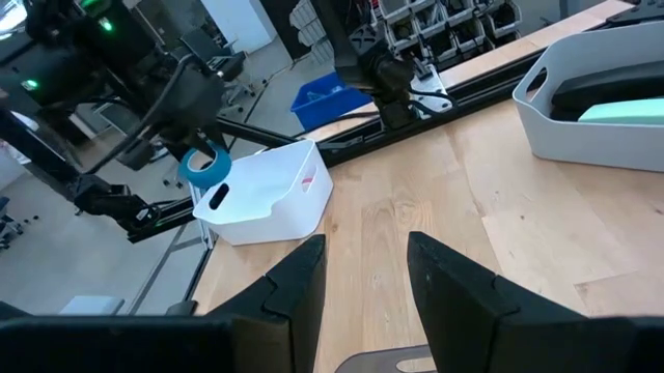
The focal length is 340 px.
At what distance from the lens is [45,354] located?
0.036m

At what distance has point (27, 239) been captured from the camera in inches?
172.00

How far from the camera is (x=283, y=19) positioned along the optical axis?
13.017 ft

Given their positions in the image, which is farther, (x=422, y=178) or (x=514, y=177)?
(x=422, y=178)

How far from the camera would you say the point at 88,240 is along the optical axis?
3.390m

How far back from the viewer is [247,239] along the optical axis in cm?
52.3

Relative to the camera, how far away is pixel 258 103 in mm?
3857

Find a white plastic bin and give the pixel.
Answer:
(272,193)

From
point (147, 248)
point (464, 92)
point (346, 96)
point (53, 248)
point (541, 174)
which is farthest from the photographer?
point (53, 248)

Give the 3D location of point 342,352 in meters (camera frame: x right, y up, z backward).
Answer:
(0.009, -0.158, -0.323)

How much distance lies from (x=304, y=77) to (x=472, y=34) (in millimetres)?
2193

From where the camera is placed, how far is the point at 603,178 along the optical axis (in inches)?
12.90

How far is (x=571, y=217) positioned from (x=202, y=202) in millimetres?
495

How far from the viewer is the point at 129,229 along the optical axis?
72.6 cm

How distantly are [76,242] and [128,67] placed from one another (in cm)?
407.6

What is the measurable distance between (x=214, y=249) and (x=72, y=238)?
4107 millimetres

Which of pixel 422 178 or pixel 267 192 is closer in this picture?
pixel 422 178

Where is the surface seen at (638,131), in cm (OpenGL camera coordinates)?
(26.3, 5.0, -28.8)
